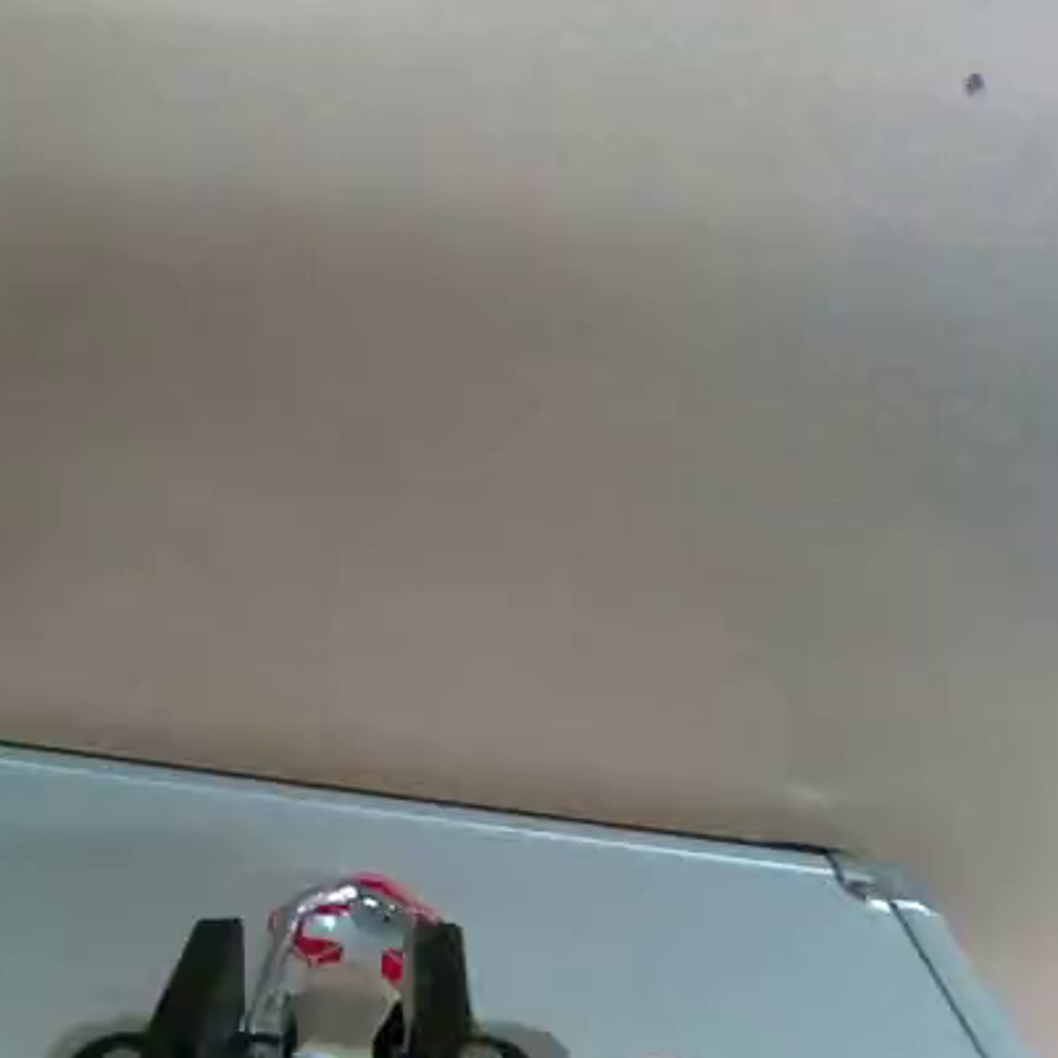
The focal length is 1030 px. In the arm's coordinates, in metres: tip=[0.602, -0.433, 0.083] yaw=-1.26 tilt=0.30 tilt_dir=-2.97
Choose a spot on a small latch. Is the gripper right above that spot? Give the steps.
Small latch: pixel (343, 940)
Where the gripper would land: (335, 958)
Offset right in the image ≈ -0.001 m
Offset up in the image ≈ -0.011 m
Image right, in the arm's axes = (cos(yaw), sin(yaw)) = (cos(-1.26), sin(-1.26)) = (0.306, -0.952)
Image up, in the arm's axes = (-sin(yaw), cos(yaw)) = (0.952, 0.306)
Move = offset right * image right + offset up * image up = -0.001 * (0.306, -0.952) + (-0.011) * (0.952, 0.306) = (-0.011, -0.002) m
Goal = tip + move = (0.602, -0.433) + (-0.011, -0.002) = (0.591, -0.435) m
Distance to move = sqrt((-0.011)^2 + (-0.002)^2) = 0.011 m
Lined up (within 0.02 m)? 0.011 < 0.02, so yes
